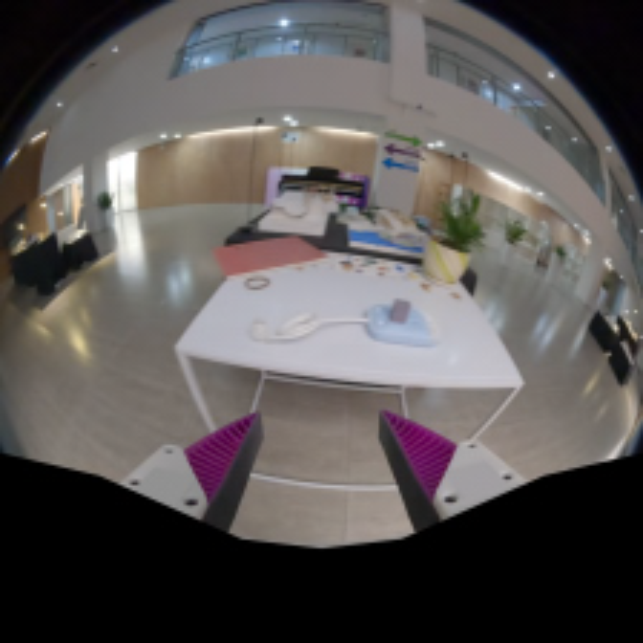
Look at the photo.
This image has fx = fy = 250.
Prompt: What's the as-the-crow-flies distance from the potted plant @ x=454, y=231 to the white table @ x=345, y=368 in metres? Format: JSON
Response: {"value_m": 0.622}

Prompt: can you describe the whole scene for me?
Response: it's a fisheye view of a big, bright indoor hall with a shiny floor, wood-panelled walls and an upper level behind glass. a white table stands in front of an open gripper, with a light blue object, a white cord-like item, a reddish flat sheet and a potted plant on or around it. behind it are more tables with various things on them, and coloured arrows on a pillar.

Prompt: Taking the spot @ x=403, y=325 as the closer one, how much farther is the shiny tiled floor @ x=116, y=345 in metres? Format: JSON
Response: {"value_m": 0.882}

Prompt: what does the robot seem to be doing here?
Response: the open gripper is facing a table with a few items on it, maybe about to pick something up, but it isn't holding anything yet.

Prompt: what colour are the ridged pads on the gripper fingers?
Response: they're a bright magenta purple.

